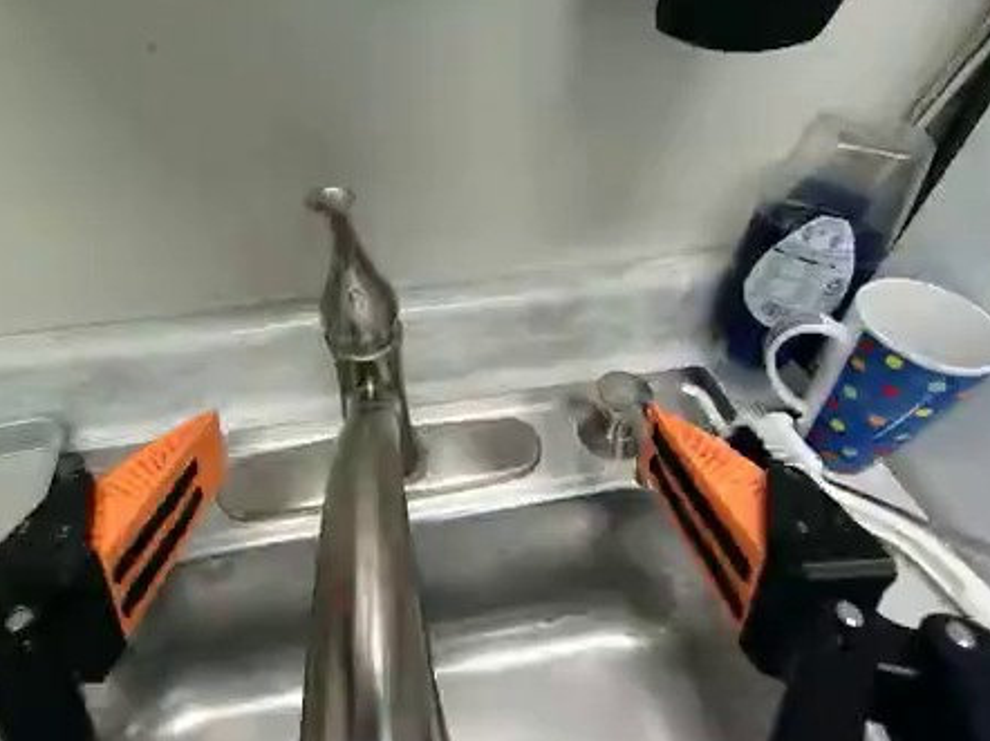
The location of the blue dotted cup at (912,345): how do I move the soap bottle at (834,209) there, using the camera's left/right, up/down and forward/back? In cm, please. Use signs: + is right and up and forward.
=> +3.8, -9.3, -2.0
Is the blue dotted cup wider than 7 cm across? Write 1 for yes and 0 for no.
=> 1
